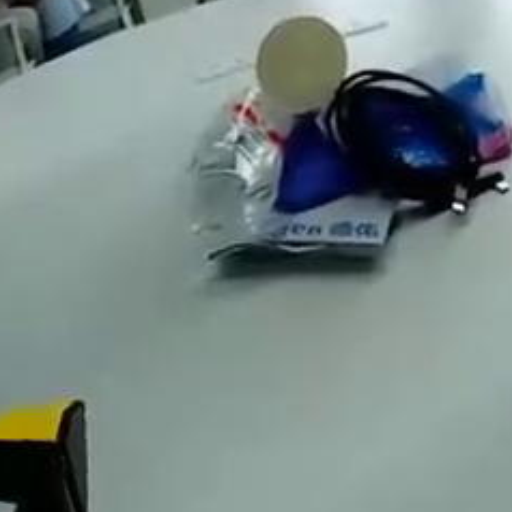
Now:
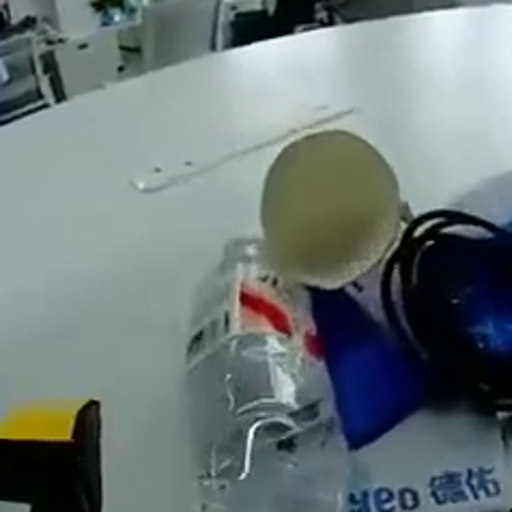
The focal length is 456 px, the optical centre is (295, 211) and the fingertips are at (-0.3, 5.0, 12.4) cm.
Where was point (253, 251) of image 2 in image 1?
[252, 96]
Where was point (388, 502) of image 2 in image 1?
[300, 230]
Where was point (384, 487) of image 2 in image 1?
[300, 223]
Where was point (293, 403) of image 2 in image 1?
[249, 178]
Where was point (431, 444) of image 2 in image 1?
[344, 211]
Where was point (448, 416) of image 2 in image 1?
[362, 198]
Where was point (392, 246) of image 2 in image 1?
[335, 90]
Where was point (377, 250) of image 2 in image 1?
[327, 92]
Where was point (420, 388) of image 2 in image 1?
[349, 183]
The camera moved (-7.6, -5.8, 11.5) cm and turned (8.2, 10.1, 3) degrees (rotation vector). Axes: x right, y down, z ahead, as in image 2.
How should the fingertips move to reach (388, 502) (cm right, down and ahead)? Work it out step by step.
In image 1: (300, 230)
Lens distortion: too large to triangulate
Depth by eye ≈ 14.2 cm
Right of the camera ≈ 3.4 cm
Down from the camera ≈ 10.8 cm
From the fingertips = (right, down, depth) − fingertips = (3.4, 10.8, 14.2) − (-0.3, 5.0, 12.4) = (3.7, 5.8, 1.8) cm
Between the fingers? no
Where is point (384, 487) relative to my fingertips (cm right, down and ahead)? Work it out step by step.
In image 1: (300, 223)
Lens distortion: too large to triangulate
Depth by eye ≈ 14.9 cm
Right of the camera ≈ 3.4 cm
Down from the camera ≈ 10.5 cm
From the fingertips = (right, down, depth) − fingertips = (3.4, 10.5, 14.9) − (-0.3, 5.0, 12.4) = (3.7, 5.5, 2.5) cm
Between the fingers? no
